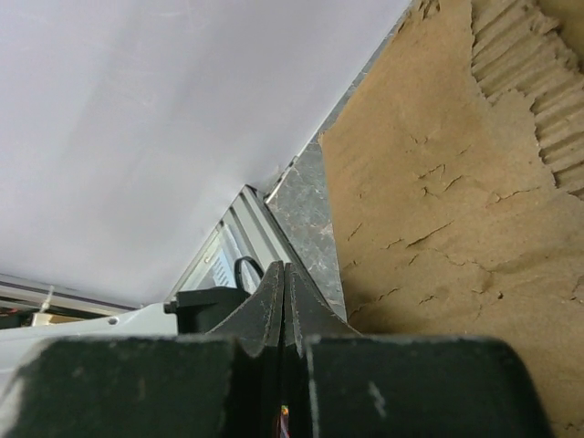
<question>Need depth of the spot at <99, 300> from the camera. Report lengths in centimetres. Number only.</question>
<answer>59.7</answer>
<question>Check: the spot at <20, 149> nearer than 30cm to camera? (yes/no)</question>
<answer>no</answer>
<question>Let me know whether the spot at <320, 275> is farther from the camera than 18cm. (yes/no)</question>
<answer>yes</answer>
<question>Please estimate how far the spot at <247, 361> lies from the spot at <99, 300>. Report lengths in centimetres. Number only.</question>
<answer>65.3</answer>
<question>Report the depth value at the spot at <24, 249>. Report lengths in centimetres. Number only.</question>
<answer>49.7</answer>
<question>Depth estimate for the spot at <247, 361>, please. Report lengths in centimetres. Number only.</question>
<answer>4.0</answer>
